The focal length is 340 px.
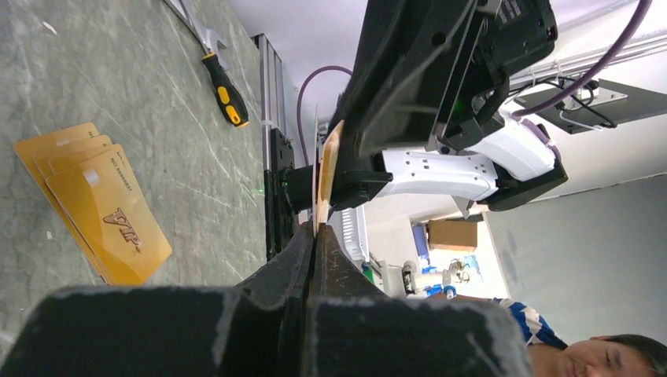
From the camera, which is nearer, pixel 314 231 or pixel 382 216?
pixel 314 231

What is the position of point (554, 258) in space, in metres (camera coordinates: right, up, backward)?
(1.613, -0.497, -2.449)

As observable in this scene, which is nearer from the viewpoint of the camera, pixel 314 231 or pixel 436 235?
pixel 314 231

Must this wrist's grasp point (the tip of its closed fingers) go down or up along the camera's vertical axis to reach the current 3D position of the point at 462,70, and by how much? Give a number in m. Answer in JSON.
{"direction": "up", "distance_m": 0.096}

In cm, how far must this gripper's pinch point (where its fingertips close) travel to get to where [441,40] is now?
12.5

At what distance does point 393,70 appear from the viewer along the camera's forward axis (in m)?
0.181

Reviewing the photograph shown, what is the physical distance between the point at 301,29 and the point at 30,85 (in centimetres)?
47.9

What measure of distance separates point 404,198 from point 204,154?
1890mm

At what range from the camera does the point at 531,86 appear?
0.745 meters

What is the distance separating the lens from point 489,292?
2.478 meters

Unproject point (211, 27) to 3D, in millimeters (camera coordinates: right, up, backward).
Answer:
(-149, 201, -416)

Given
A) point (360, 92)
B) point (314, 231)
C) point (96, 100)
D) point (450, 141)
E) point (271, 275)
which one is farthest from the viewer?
point (450, 141)

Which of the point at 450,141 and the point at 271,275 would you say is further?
the point at 450,141

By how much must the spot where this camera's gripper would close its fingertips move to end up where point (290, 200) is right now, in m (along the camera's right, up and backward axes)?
(-0.054, 0.003, -0.338)

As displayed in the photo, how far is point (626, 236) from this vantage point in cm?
238.6

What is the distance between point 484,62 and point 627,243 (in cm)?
290.7

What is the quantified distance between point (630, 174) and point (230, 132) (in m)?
2.923

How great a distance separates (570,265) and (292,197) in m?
2.664

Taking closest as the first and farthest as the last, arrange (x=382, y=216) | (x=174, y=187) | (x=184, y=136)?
(x=174, y=187), (x=184, y=136), (x=382, y=216)

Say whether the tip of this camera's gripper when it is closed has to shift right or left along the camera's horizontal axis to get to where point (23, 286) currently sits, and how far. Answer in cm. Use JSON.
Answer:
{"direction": "left", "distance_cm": 14.4}

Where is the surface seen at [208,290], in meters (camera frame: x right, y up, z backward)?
(-0.013, -0.010, -0.035)

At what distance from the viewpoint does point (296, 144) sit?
2.060 ft

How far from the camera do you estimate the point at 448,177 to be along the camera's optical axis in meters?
0.487

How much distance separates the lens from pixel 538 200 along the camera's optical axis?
2.595 metres

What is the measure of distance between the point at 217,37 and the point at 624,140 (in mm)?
2228

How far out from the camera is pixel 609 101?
69.4 centimetres

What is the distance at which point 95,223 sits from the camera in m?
0.203
